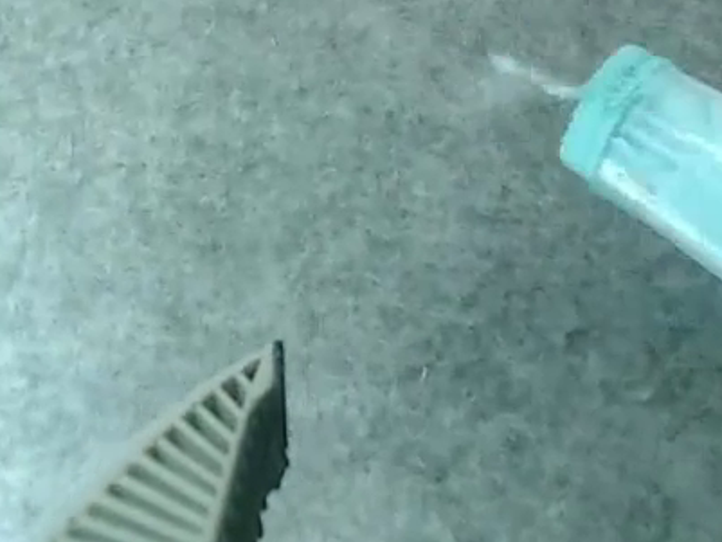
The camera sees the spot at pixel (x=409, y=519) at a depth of 19.6 centimeters.
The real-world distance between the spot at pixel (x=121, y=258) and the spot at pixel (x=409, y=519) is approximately 9.7 centimeters.
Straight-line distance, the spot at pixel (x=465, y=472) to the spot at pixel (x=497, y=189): 7.3 centimeters.
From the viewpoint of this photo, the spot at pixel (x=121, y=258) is 20.8 centimeters away.
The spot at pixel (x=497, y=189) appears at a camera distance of 21.3 centimeters.
